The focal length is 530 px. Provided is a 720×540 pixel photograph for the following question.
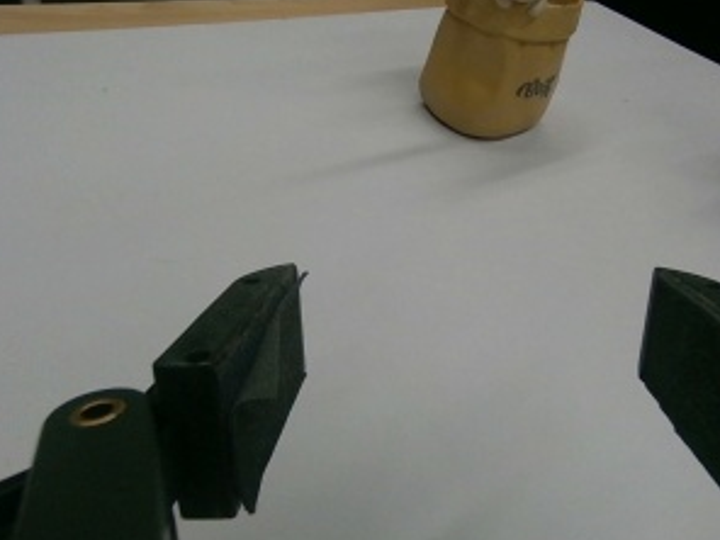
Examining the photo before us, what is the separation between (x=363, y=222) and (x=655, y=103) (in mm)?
297

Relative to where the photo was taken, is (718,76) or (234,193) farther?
(718,76)

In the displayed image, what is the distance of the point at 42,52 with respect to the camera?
31.8 centimetres

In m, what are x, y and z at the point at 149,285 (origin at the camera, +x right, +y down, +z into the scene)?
(-0.076, 0.006, 0.202)

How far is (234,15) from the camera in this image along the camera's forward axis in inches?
17.54

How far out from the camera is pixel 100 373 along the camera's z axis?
174 mm

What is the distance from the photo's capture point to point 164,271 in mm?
208

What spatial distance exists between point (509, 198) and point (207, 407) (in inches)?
9.17

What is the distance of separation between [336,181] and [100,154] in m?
0.107

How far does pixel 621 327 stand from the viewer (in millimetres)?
214

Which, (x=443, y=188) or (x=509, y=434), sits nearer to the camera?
(x=509, y=434)

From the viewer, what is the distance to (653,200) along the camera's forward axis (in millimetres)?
291

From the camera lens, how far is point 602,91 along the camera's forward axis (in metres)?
0.396

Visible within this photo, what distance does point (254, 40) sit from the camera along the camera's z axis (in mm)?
373

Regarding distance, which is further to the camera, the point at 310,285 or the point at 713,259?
the point at 713,259

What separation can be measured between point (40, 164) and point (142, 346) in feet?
0.379

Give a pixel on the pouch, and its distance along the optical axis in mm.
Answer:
[499,62], 279 mm

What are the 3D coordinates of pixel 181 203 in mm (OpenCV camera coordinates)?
(-76, -29, 238)
